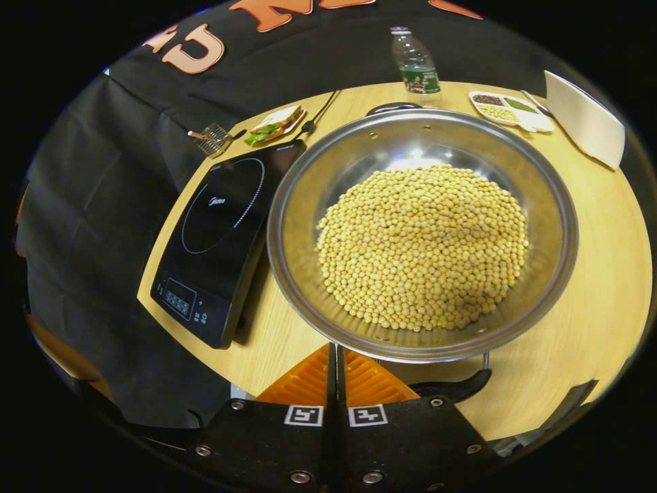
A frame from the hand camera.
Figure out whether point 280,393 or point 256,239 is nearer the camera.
Point 280,393

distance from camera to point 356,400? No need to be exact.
Around 68 millimetres

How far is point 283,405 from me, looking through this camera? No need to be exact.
Around 58 millimetres

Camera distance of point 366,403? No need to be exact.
Around 65 millimetres

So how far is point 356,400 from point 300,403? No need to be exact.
Around 23 millimetres

